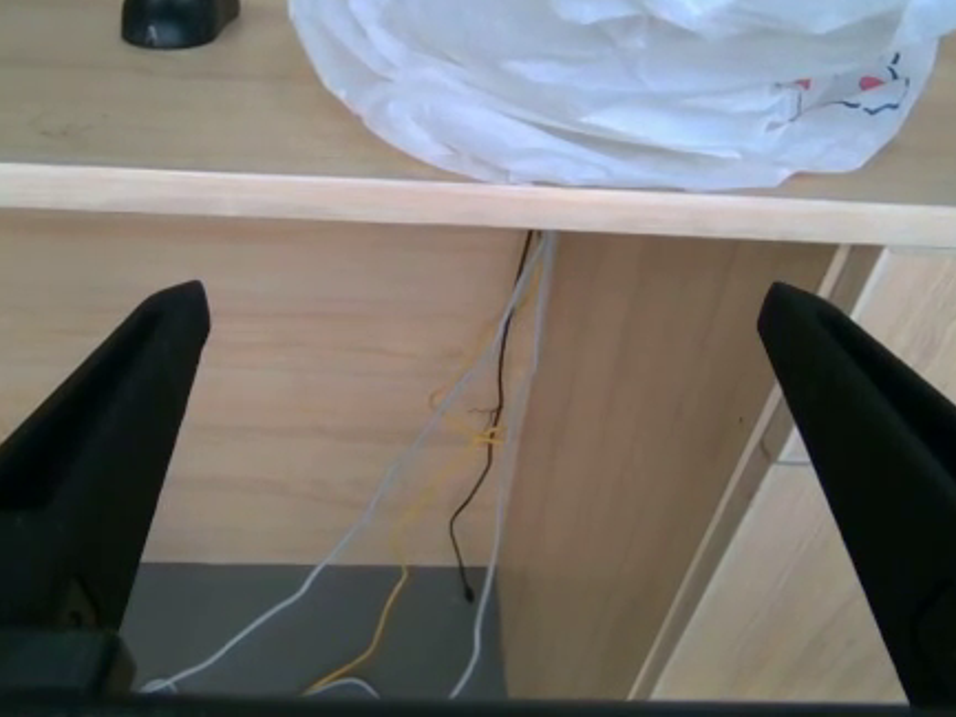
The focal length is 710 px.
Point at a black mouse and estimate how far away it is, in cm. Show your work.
Pixel: (179, 1)
Endpoints: (122, 8), (239, 8)
Apparent size = 239 - 122 = 117 px
Actual size: about 6.6 cm
Distance = focal length * actual size / apparent size = 710 * 6.6 / 117 = 40.1 cm
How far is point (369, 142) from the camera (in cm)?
29.7
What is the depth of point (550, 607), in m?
0.774
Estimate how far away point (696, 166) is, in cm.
26.6
